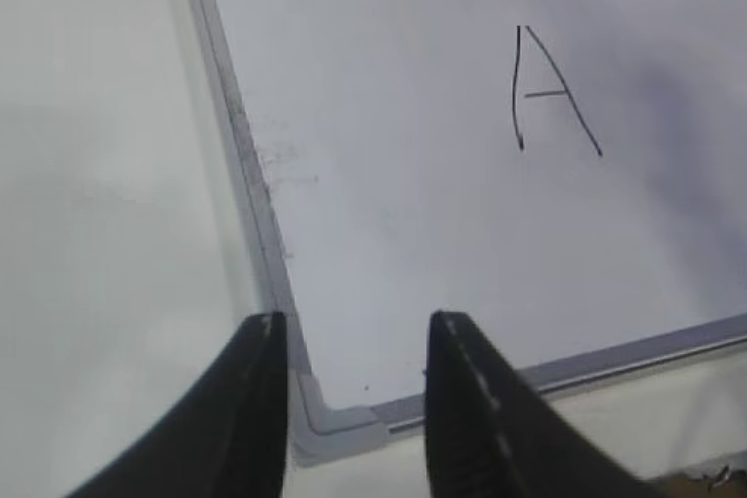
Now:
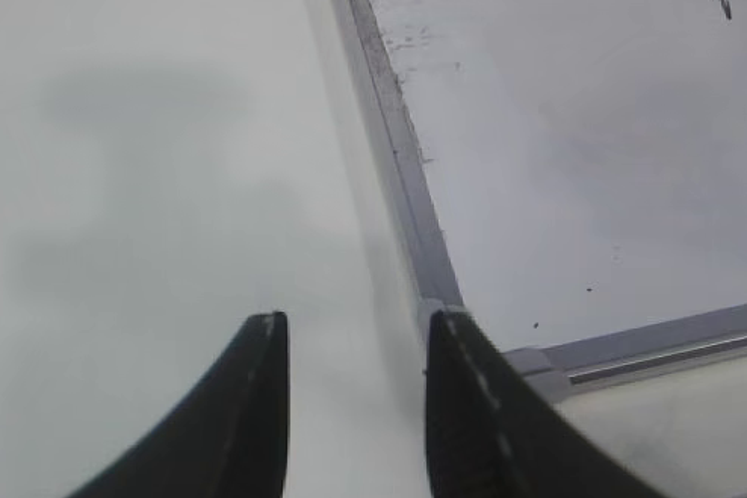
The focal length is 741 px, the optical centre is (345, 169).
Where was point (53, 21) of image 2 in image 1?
out of view
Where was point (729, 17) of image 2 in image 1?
[522, 148]
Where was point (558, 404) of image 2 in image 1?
[380, 450]
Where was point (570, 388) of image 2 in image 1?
[389, 436]
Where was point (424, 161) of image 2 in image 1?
[286, 256]
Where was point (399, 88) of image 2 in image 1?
[269, 196]
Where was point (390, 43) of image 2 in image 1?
[263, 158]
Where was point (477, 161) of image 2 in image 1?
[328, 257]
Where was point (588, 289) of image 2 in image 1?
[407, 359]
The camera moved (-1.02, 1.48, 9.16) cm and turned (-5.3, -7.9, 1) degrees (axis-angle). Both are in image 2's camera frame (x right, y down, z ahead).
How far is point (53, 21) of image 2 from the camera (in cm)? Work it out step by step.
Same point in image 1: out of view, so can't triangulate
Estimated depth ~ 40.6 cm
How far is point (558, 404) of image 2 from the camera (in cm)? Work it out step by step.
Same point in image 1: (380, 450)
Lens distortion: small
Without the rotation = (380, 450) rotated by (5.3, 7.9, -1) degrees = (485, 376)
Shift in x = 485 - 558 = -73 px
Pixels from centre = 485 - 345 = 140 px
Depth = (focal length * move right - pixels from centre * move ahead) / shift = (741 * (-1.02) - 140 * 9.16) / (-73) = (-755.82 - 1282.4) / (-73) = -2038.22 / (-73) = 27.9 cm
